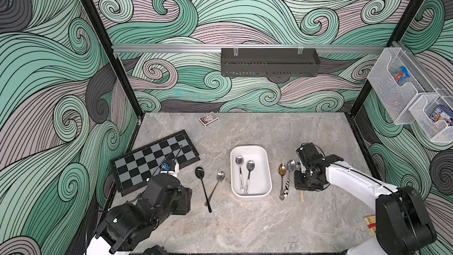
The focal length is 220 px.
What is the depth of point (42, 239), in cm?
65.0
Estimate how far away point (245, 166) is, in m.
1.014
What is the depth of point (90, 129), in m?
0.865
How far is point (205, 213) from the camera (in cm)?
88.4
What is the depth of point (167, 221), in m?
0.864
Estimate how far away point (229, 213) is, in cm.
88.5
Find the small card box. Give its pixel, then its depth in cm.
(207, 119), 119.1 cm
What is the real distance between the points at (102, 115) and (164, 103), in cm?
34.3
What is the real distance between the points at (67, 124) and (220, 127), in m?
0.650
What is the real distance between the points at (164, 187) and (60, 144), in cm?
47.4
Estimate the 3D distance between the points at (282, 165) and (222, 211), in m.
0.326
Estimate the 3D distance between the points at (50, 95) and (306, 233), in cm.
97.4
